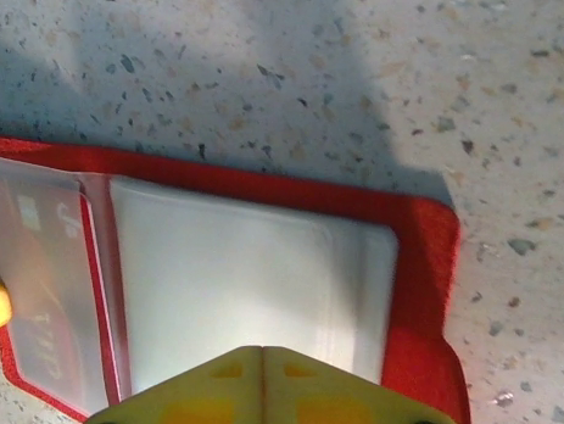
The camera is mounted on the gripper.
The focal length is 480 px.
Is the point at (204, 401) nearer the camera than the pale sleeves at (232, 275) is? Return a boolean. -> true
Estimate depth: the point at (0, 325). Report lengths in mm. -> 167
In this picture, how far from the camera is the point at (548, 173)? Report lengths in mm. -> 85
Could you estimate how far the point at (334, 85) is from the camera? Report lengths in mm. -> 96
